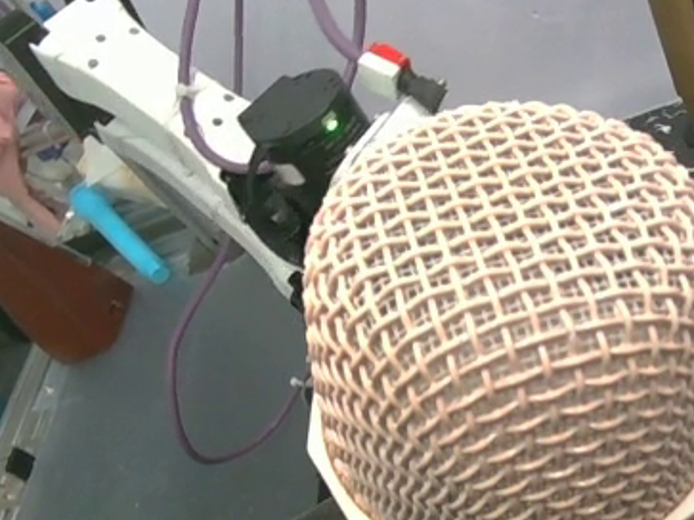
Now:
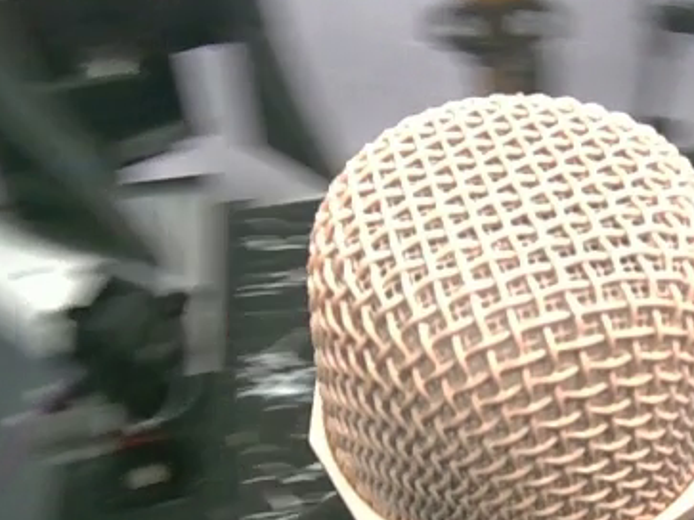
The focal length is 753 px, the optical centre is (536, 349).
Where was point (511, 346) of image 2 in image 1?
moved
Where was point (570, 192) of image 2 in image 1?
moved
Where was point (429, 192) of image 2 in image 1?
moved
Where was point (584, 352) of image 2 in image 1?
moved
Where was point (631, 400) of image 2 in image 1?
moved
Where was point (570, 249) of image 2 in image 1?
moved
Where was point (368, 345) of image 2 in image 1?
moved
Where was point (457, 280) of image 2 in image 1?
moved
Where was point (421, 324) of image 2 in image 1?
moved
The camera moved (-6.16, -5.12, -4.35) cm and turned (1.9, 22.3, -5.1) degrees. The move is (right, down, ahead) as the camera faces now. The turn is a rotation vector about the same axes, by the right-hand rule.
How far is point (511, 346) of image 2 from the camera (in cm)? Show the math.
Same point in image 1: it moved, so can't triangulate
Estimated depth: about 6.5 cm
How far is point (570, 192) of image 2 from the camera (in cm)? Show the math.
Same point in image 1: it moved, so can't triangulate
Estimated depth: about 7.2 cm
